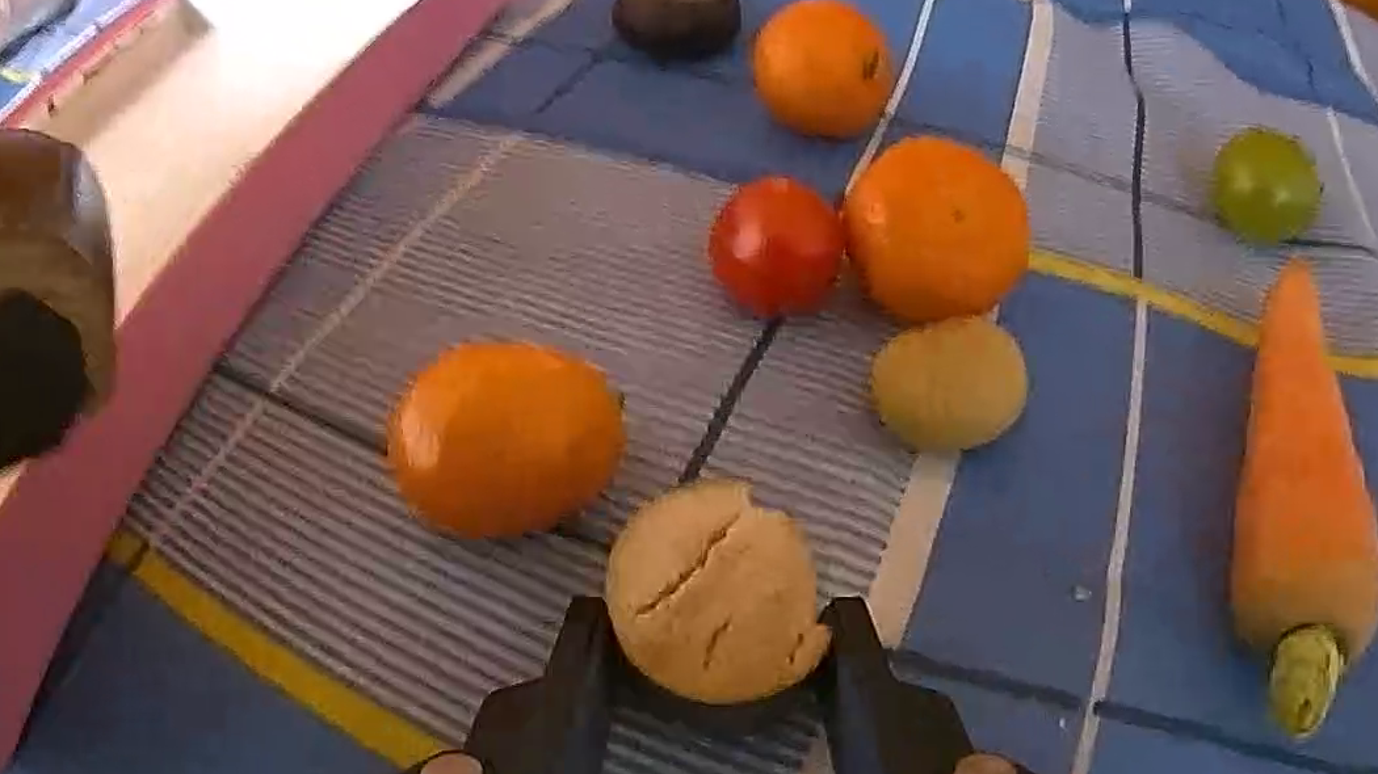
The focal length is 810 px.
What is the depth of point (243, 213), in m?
0.159
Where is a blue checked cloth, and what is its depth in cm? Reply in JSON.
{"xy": [298, 635], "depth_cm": 12.5}
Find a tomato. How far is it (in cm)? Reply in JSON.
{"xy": [772, 239], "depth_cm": 15.9}
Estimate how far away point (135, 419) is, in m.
0.136
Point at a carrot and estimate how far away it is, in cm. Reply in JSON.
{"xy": [1305, 576], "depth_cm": 10.5}
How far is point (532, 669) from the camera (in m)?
0.122
